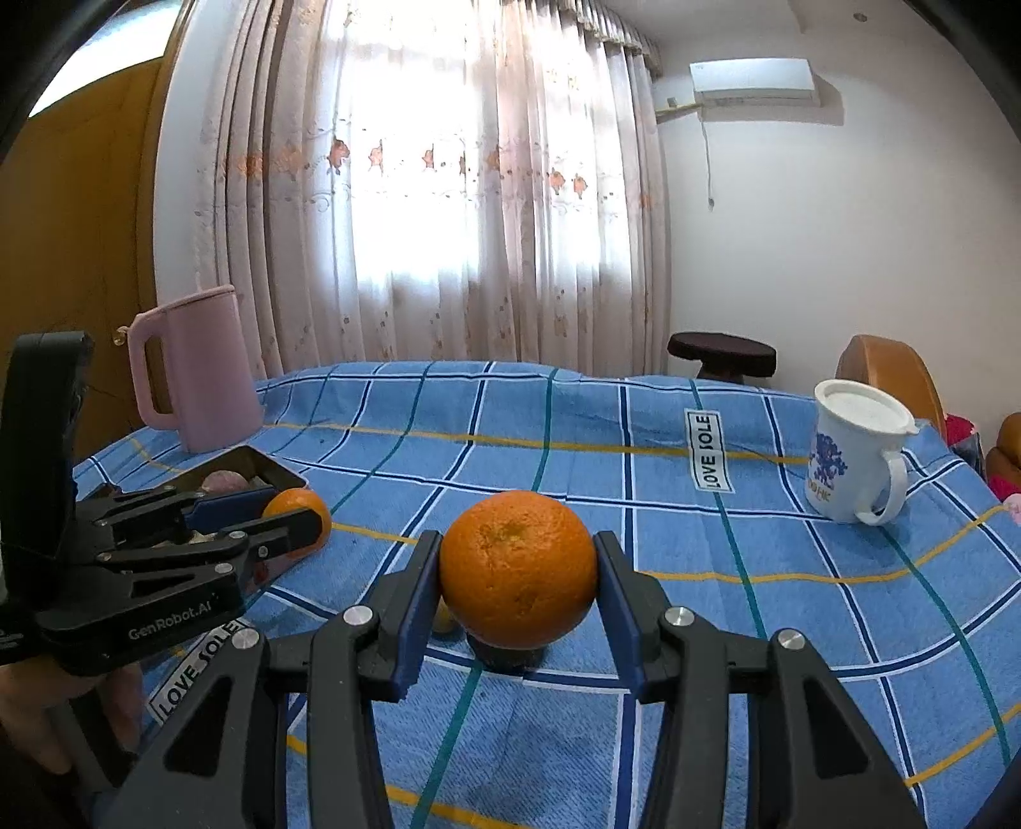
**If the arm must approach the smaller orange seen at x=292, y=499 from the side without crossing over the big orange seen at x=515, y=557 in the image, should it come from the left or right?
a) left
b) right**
a)

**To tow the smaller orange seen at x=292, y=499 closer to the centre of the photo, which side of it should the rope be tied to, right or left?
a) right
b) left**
a)

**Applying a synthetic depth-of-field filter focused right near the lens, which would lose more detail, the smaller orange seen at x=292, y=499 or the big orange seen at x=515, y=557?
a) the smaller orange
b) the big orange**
a)

